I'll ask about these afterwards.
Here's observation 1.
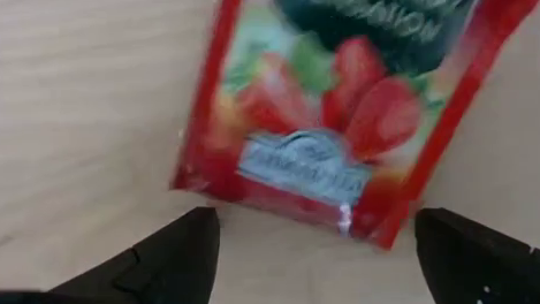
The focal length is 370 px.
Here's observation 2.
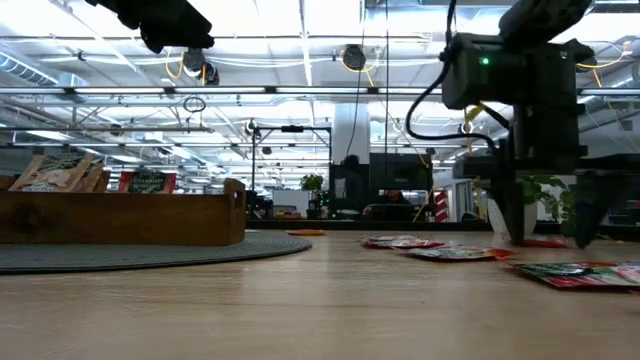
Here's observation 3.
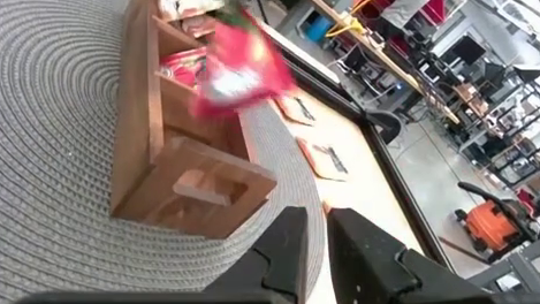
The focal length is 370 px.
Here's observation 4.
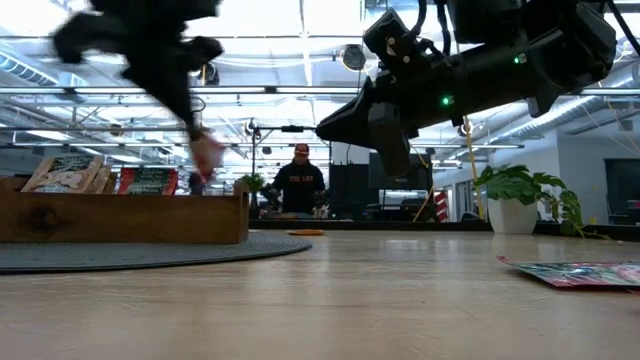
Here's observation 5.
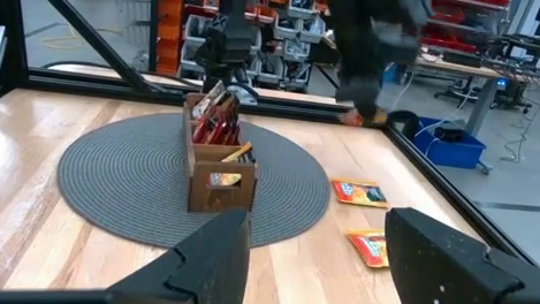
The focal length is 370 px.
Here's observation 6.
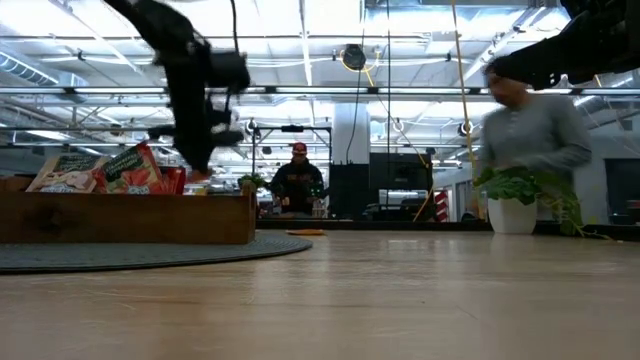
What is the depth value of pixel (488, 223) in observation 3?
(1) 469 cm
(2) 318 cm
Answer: (2)
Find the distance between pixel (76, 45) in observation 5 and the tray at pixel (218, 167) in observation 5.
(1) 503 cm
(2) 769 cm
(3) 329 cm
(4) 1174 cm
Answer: (3)
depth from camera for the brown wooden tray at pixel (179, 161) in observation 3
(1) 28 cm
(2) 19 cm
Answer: (2)
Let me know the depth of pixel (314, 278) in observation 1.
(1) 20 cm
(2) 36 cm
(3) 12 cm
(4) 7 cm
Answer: (3)
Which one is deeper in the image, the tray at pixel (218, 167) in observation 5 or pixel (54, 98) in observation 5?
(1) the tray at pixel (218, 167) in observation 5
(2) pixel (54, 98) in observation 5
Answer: (2)
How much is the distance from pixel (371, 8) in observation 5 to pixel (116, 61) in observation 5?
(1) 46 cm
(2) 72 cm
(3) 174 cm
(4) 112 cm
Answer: (1)
